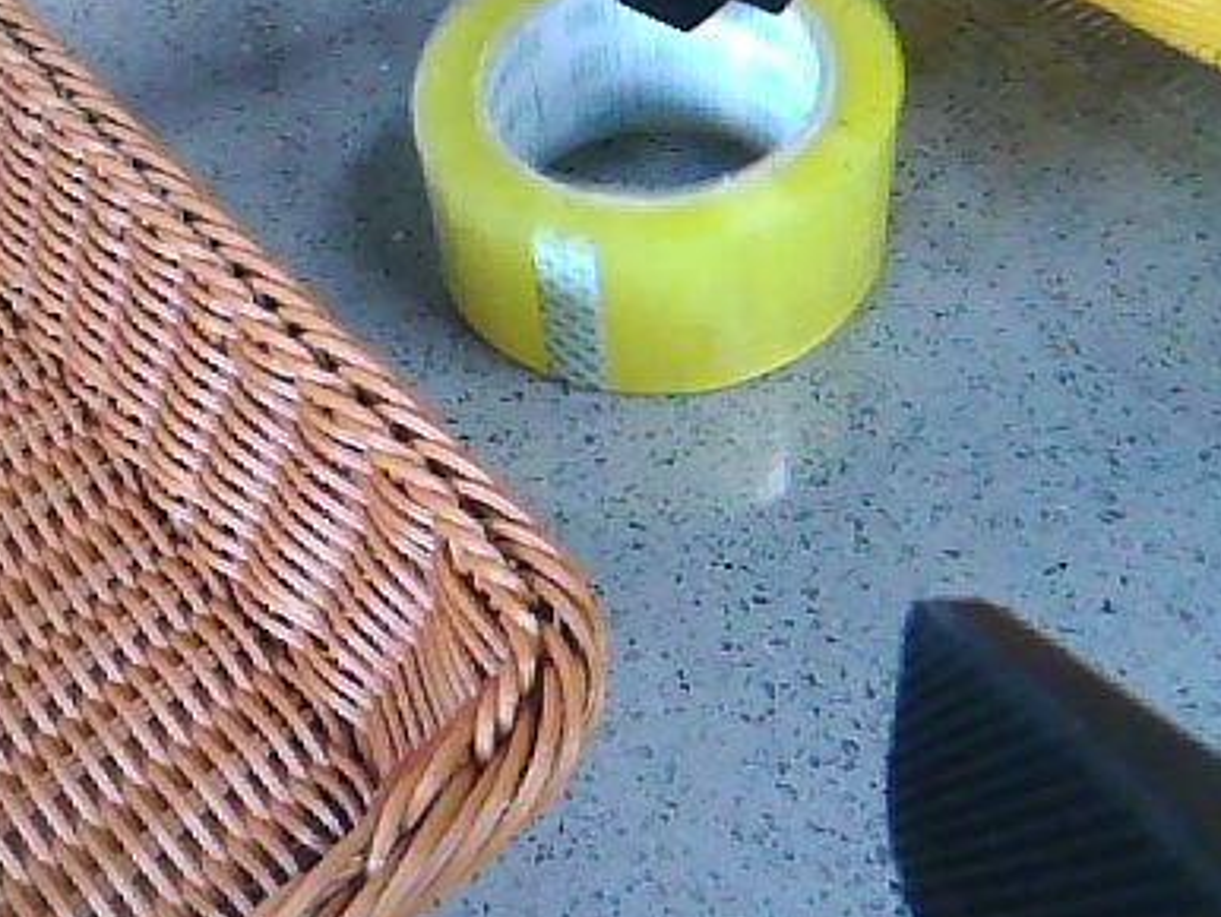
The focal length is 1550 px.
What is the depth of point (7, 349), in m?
0.37
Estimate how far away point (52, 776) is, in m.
0.29
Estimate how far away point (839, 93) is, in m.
0.35
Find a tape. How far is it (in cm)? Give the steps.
Pixel: (697, 286)
Endpoints: (418, 138), (886, 188)
Size in the image = √((886 - 418)² + (188 - 138)²) = 471 px
Actual size ≈ 10.6 cm
Distance from the camera = focal length × actual size / size in the image = 1550 × 10.6 / 471 = 34.9 cm
